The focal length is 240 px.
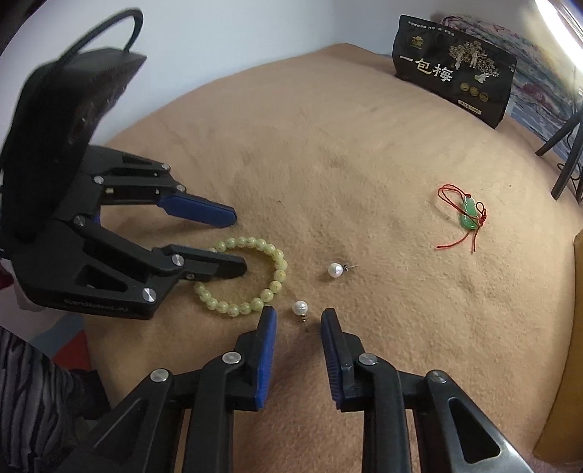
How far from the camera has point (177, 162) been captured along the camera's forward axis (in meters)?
0.234

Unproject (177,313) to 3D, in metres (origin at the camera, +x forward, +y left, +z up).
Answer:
(0.137, 0.075, -0.050)

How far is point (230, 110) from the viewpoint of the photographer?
0.958 feet

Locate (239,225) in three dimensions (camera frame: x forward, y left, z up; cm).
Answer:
(17.4, 3.9, 0.8)

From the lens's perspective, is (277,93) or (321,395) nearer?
(321,395)

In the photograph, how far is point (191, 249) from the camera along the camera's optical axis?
12.8cm

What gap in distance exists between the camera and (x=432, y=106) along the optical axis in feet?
0.928

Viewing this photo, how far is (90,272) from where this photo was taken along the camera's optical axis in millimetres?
78

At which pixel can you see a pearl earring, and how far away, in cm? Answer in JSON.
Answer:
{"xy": [300, 307], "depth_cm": 12.8}

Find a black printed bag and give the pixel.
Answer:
(452, 67)

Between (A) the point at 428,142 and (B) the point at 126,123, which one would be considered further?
(B) the point at 126,123

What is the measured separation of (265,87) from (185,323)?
0.361 meters

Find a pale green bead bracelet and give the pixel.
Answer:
(279, 264)

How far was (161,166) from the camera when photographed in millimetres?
158

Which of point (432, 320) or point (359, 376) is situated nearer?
point (359, 376)

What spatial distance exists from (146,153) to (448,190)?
0.345 m

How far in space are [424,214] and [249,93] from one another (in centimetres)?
31.4

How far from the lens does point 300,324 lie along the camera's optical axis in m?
0.127

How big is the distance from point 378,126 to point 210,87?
332 mm

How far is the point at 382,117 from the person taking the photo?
252 mm
